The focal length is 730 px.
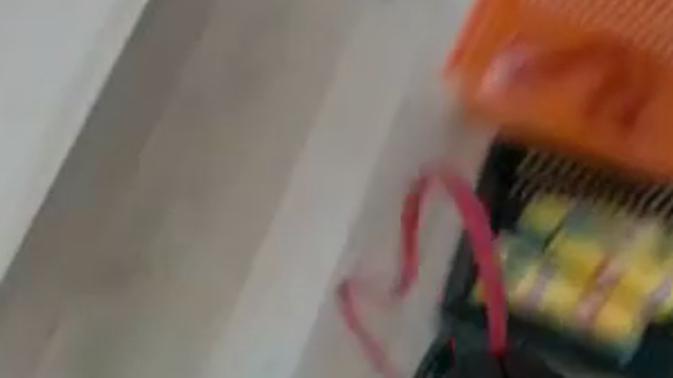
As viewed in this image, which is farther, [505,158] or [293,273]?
[293,273]

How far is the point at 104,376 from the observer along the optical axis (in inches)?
16.73

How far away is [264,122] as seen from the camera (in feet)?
1.535

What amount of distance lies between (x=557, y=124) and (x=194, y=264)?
22.4 cm

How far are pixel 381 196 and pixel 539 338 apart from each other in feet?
0.413

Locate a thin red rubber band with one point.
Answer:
(491, 275)

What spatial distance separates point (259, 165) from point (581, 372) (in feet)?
0.747

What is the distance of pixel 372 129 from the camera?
0.458 metres

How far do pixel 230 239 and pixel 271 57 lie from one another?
0.123 m

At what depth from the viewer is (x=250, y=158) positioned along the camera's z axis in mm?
461

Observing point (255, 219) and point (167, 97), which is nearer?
point (255, 219)

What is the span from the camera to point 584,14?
0.454 meters

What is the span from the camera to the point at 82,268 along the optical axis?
0.449 meters

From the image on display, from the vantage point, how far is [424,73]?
46.7 centimetres

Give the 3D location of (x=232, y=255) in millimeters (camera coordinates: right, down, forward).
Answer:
(-60, 40, 441)

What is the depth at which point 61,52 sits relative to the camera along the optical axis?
1.068 ft

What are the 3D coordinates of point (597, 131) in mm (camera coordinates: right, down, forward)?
(161, -36, 439)

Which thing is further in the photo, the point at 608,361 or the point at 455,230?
the point at 455,230
